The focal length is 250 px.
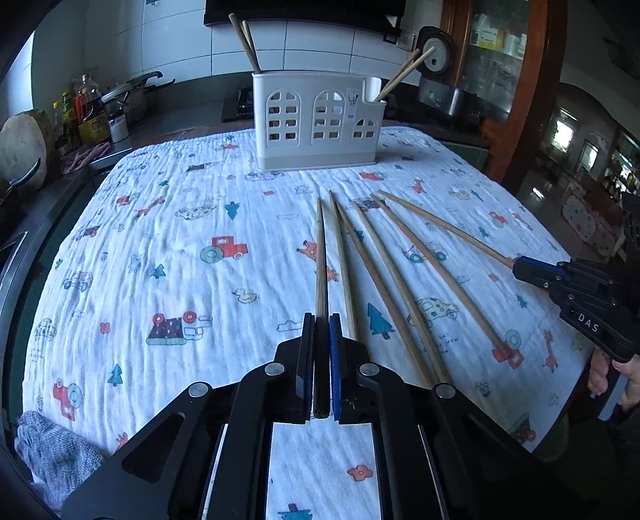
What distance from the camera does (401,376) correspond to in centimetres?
15.0

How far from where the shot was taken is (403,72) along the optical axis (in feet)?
0.886

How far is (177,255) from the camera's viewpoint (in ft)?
0.682

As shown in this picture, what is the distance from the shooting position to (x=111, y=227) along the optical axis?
22.7 centimetres

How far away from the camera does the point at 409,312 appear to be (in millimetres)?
186

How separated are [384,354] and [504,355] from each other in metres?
0.114

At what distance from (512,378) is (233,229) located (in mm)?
296

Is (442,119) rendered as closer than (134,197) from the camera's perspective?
No

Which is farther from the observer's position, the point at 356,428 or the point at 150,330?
the point at 150,330

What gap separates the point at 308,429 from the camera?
4.81 inches

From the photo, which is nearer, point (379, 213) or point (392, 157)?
point (379, 213)

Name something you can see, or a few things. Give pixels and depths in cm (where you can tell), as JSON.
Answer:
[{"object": "round wooden block", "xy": [22, 147]}, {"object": "white utensil holder", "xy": [315, 119], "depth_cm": 29.6}, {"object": "grey rag", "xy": [52, 452]}, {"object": "pot", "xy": [132, 92]}, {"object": "wooden chopstick", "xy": [321, 260]}, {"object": "printed cloth", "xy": [180, 260], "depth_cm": 20.3}]

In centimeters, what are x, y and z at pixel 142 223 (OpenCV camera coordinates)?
(-21.7, -4.2, 23.6)

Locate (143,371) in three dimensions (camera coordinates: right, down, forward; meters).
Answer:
(-0.129, 0.081, 0.129)

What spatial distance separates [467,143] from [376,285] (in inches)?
39.11

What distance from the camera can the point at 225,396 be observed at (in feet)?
0.218

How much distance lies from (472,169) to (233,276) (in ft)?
1.750

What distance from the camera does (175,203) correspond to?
0.268 metres
